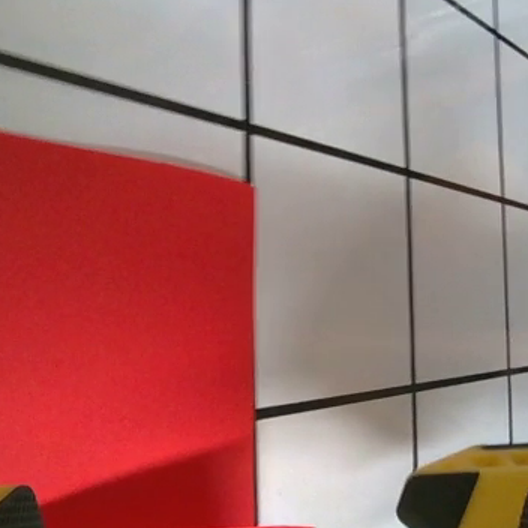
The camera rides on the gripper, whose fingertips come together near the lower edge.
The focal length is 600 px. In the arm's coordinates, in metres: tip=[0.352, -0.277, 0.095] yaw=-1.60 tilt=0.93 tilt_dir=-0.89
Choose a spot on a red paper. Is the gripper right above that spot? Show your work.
Red paper: pixel (92, 362)
Where the gripper would land: (44, 452)
Gap right in the picture: about 0.013 m
Gap up in the picture: about 0.023 m
Picture right, in the arm's axes = (cos(yaw), sin(yaw)) = (cos(-1.60), sin(-1.60)) = (-0.029, -1.000)
Picture up, in the arm's axes = (-sin(yaw), cos(yaw)) = (1.000, -0.029)
Move = gap right * picture right + gap up * picture up = 0.013 * (-0.029, -1.000) + 0.023 * (1.000, -0.029) = (0.023, -0.014) m
New position = tip + move = (0.352, -0.277) + (0.023, -0.014) = (0.375, -0.291) m
Distance to move = sqrt(0.023^2 + (-0.014)^2) = 0.027 m
Lined up (within 0.02 m)? 0.027 >= 0.02, so no
